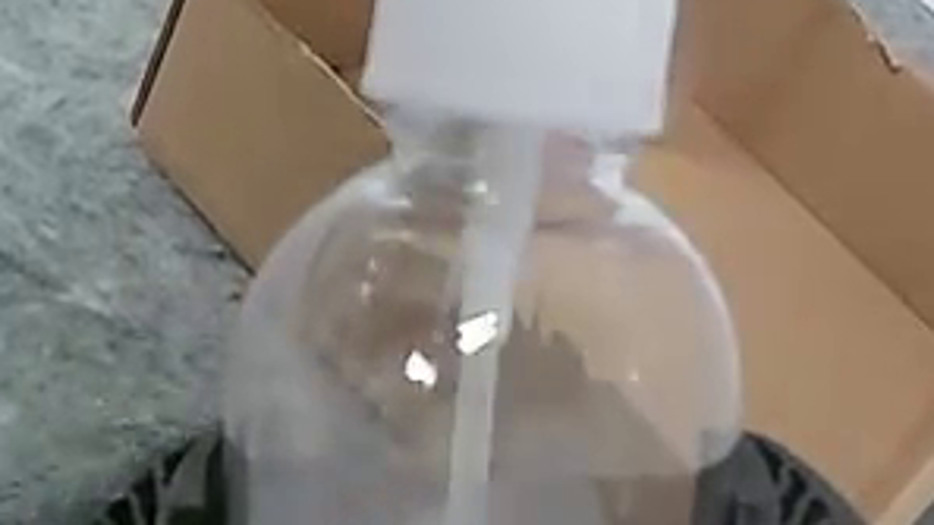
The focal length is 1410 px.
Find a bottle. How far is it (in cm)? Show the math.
Pixel: (482, 353)
Opposite edges: (292, 232), (702, 263)
Apparent span = √((702 − 292)² + (263 − 232)²) = 411 px
Actual span ≈ 3.7 cm
Depth = focal length × actual span / apparent span = 1410 × 3.7 / 411 = 12.7 cm
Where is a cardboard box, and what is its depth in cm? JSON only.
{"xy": [904, 271], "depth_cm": 36.5}
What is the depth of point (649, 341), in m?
0.123
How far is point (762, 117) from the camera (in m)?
0.374
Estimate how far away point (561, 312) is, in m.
0.119
